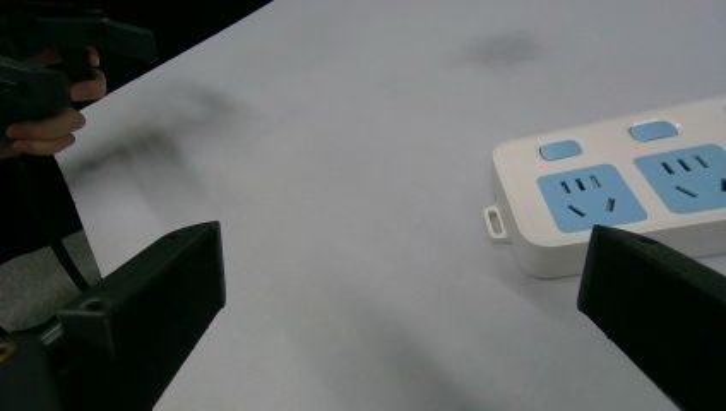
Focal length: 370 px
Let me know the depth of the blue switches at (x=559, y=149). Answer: 184mm or so.
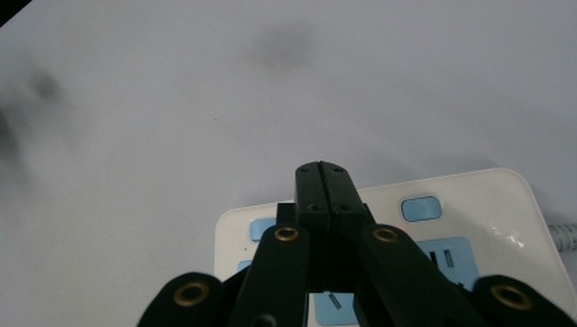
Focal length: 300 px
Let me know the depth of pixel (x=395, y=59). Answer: 216mm or so.
